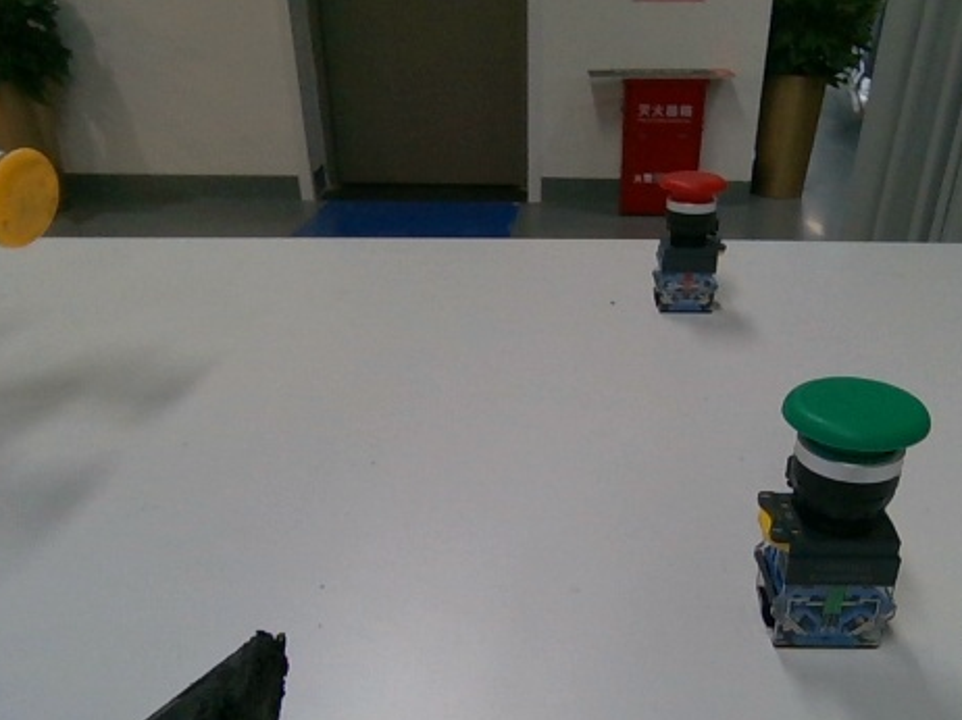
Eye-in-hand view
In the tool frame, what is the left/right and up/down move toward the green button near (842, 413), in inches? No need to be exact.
right: 3 inches, then down: 1 inch
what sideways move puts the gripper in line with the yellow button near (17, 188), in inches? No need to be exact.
left: 9 inches
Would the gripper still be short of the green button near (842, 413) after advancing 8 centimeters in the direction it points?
yes
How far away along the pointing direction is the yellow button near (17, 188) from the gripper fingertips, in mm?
about 275 millimeters
